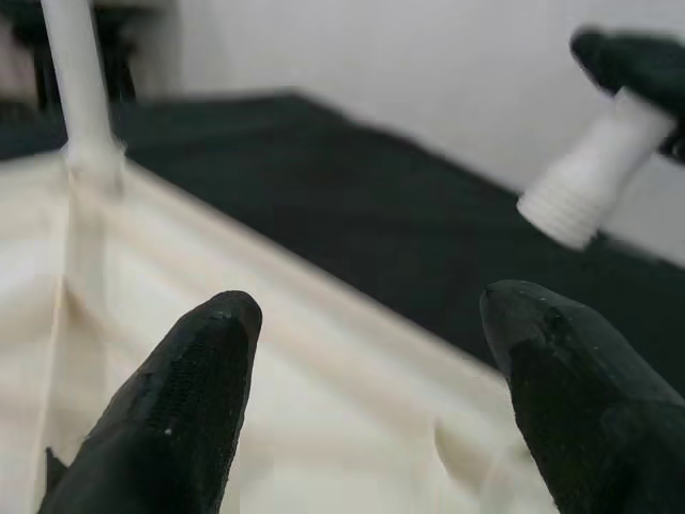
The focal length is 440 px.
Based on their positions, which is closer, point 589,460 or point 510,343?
point 589,460

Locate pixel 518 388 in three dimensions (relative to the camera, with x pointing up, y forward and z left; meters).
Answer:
(-0.025, 0.082, -0.033)

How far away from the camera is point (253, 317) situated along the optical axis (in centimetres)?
9.5

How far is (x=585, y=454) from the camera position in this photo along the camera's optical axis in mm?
64

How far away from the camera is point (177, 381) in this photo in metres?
0.066

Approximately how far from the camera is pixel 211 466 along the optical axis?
0.222ft

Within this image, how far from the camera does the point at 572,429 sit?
6.7cm

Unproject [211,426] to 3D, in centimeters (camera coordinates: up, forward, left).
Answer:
(-2.7, 6.9, 2.1)

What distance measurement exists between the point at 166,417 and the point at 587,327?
6.7 centimetres

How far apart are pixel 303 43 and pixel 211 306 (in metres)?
0.874

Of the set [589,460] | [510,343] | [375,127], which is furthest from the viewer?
[375,127]

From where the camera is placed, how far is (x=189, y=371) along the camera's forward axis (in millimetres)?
68

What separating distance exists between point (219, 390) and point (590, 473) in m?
0.059

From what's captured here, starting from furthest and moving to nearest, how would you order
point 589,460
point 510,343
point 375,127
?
point 375,127 → point 510,343 → point 589,460

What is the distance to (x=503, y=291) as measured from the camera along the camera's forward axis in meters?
0.094

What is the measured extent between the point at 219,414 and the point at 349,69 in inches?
32.95

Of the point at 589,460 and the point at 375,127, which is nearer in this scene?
the point at 589,460

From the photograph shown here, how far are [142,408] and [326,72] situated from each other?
869mm

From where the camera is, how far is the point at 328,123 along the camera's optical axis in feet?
2.662

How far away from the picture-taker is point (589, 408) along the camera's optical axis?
0.210 feet

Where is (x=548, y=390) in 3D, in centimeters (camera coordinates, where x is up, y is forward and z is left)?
(-2.2, 7.2, -3.4)

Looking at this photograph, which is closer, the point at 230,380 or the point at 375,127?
the point at 230,380

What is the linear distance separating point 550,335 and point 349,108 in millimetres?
824
